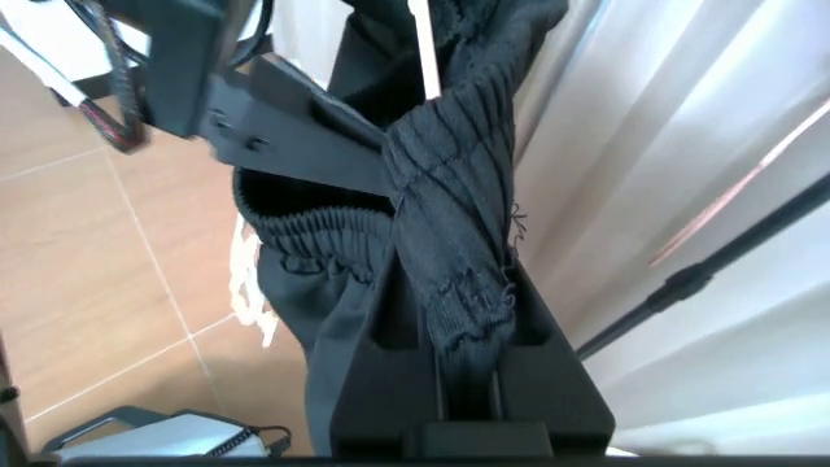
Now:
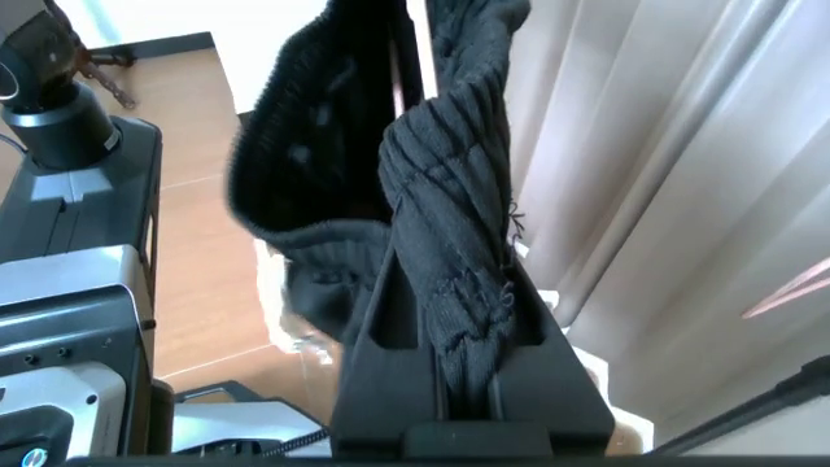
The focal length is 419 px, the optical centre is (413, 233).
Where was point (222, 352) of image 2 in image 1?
[99, 374]
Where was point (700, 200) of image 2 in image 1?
[570, 138]
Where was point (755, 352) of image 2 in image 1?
[621, 263]
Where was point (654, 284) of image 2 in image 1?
[536, 218]
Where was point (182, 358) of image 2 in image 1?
[45, 395]
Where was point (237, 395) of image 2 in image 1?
[134, 419]
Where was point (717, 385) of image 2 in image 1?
[594, 296]
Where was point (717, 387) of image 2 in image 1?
[594, 297]
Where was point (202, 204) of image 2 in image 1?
[25, 205]
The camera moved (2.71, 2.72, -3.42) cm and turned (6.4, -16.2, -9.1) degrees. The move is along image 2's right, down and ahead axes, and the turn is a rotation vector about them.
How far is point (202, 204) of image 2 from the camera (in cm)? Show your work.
In image 1: (25, 205)
Lens distortion: small
With the camera's turn undone = (25, 205) rotated by (-6.4, 16.2, 9.1) degrees = (208, 211)
Shift in y = 211 - 204 = 7 px, too small to triangulate
Estimated depth ≈ 162.3 cm
